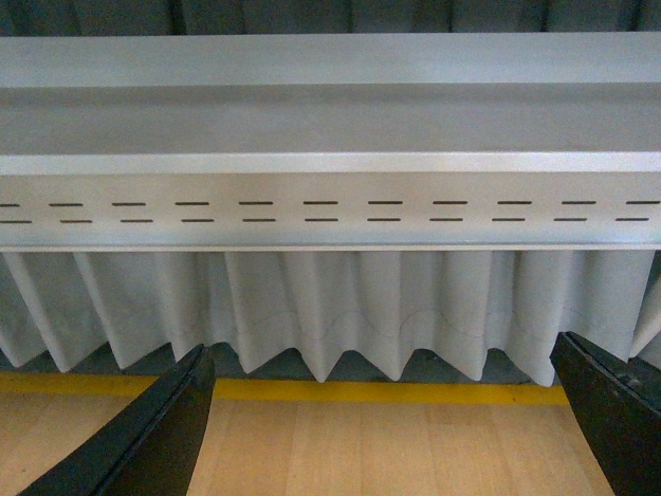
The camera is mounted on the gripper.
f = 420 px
So how far away from us is point [280, 437] in this picture? Use a full sentence.
Answer: From the viewpoint of this photo, point [280, 437] is 72.6 centimeters away.
So how far away from us is point [471, 449] in this picture? Use a full sentence.
Answer: From the viewpoint of this photo, point [471, 449] is 70.4 centimeters away.
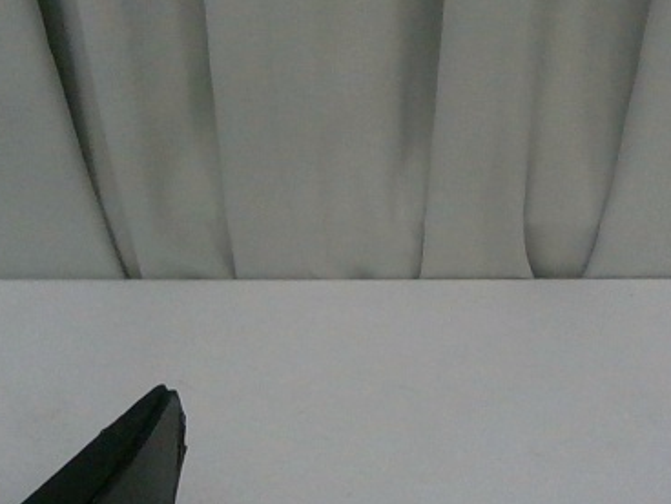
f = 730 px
So how far away from us is point [221, 130] in this picture? Use a full sentence.
Answer: From the viewpoint of this photo, point [221, 130] is 47.4 centimeters away.
So how far away from us is point [338, 2] in this picture? Use a full sentence.
Answer: From the viewpoint of this photo, point [338, 2] is 42.0 centimeters away.
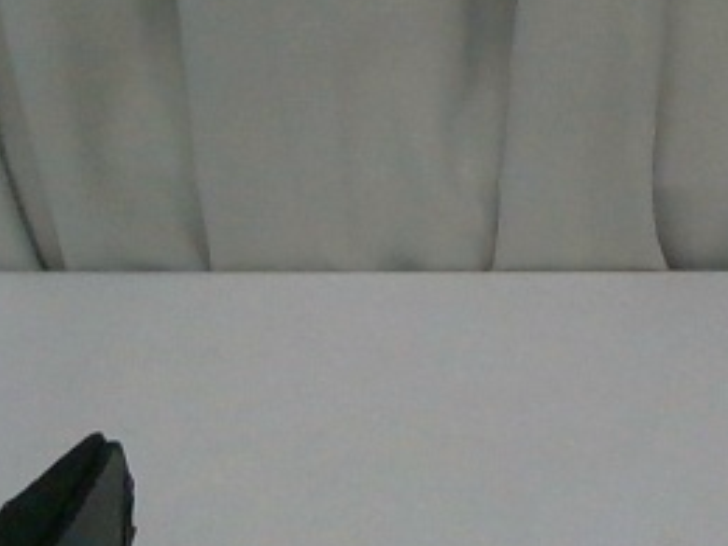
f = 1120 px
So how far away from us is point [718, 544] in this picture? Use a full sentence.
Answer: From the viewpoint of this photo, point [718, 544] is 42.0 centimeters away.
So how far away from us is point [693, 43] in this picture? Use a full sentence.
Answer: From the viewpoint of this photo, point [693, 43] is 46.3 centimeters away.
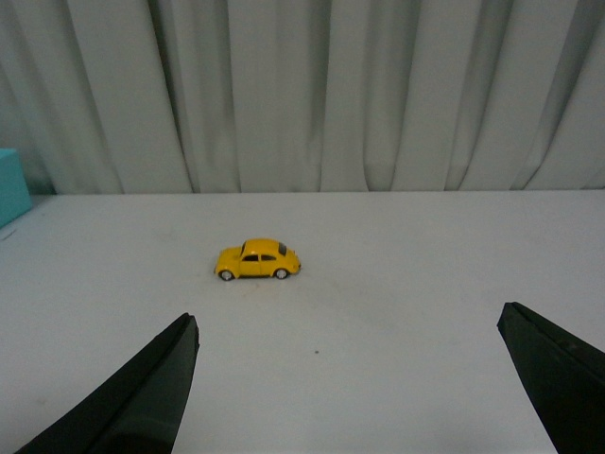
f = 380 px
So how far away from us is point [383, 273] in this picture? Use a full sentence.
Answer: From the viewpoint of this photo, point [383, 273] is 53.2 centimeters away.
So how far away from us is point [76, 71] in this picture? Use a full sentence.
Answer: From the viewpoint of this photo, point [76, 71] is 57.2 centimeters away.
